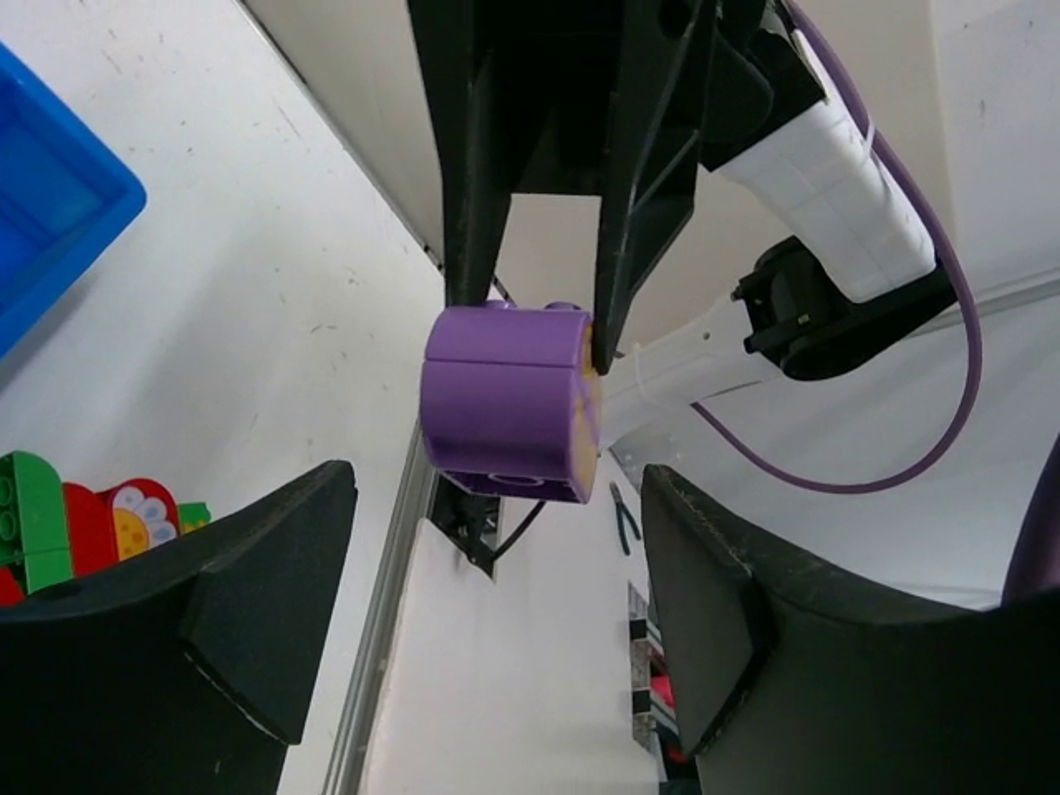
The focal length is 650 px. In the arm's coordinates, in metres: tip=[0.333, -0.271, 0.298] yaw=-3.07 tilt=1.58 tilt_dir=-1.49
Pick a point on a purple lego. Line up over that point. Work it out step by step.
Purple lego: at (509, 388)
Where the gripper would land: (494, 476)
Offset right in the picture ≈ -0.023 m (measured parallel to the ground, though from here the point appears right of the landing spot)
Offset up in the picture ≈ 0.002 m
Picture right, in the arm's axes = (cos(yaw), sin(yaw)) = (cos(-3.07), sin(-3.07)) = (-0.997, -0.072)
Picture up, in the arm's axes = (-sin(yaw), cos(yaw)) = (0.072, -0.997)
Move = offset right × picture right + offset up × picture up = -0.023 × (-0.997, -0.072) + 0.002 × (0.072, -0.997) = (0.023, 0.000) m
New position = tip + move = (0.333, -0.271) + (0.023, 0.000) = (0.356, -0.271) m
Length of the move = √(0.023² + 0.000²) = 0.023 m
Lined up before the move (within 0.02 m)? 0.023 ≥ 0.02, so no
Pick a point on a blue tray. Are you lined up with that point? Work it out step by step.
Blue tray: at (72, 197)
Where the gripper would land: (494, 476)
Offset right in the picture ≈ -0.065 m
Offset up in the picture ≈ 0.207 m
Picture right, in the arm's axes = (cos(yaw), sin(yaw)) = (cos(-3.07), sin(-3.07)) = (-0.997, -0.072)
Picture up, in the arm's axes = (-sin(yaw), cos(yaw)) = (0.072, -0.997)
Move = offset right × picture right + offset up × picture up = -0.065 × (-0.997, -0.072) + 0.207 × (0.072, -0.997) = (0.080, -0.202) m
New position = tip + move = (0.333, -0.271) + (0.080, -0.202) = (0.413, -0.473) m
Length of the move = √(0.080² + (-0.202)²) = 0.217 m
Lined up (within 0.02 m)? 0.217 ≥ 0.02, so no
